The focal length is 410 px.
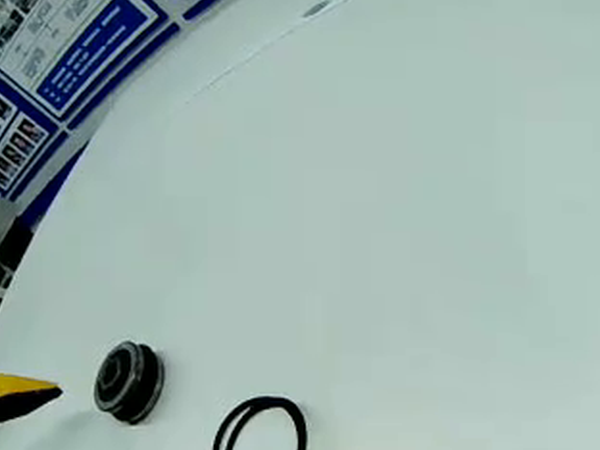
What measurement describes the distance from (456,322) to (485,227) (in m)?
0.039

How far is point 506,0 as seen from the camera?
233 mm

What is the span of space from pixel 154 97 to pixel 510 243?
72.2cm

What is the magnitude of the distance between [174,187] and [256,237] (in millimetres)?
160

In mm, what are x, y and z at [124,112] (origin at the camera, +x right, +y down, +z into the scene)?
(-394, -267, 848)

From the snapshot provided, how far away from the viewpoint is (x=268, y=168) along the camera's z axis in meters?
0.265

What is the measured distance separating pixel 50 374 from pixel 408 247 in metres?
0.309

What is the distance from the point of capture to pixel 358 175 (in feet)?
0.671

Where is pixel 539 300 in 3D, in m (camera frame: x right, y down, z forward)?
(0.077, 0.022, 0.113)

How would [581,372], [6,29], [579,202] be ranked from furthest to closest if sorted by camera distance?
[6,29]
[579,202]
[581,372]

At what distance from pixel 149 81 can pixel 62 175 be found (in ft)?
8.193

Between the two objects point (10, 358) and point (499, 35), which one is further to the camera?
point (10, 358)

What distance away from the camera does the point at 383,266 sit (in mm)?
160

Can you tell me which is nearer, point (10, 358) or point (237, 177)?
point (237, 177)

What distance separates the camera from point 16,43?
1.993 metres

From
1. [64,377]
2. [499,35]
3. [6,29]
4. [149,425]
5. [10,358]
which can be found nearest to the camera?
[149,425]

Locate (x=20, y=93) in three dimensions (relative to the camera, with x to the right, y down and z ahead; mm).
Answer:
(-1925, -1000, 2279)

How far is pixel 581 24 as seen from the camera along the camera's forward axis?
175 mm

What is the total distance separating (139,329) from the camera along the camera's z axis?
0.785 ft

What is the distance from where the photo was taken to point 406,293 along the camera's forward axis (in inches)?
5.72

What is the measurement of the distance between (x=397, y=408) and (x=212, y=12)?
2.334m

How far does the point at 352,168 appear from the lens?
0.696 ft

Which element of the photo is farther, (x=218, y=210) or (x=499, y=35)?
(x=218, y=210)
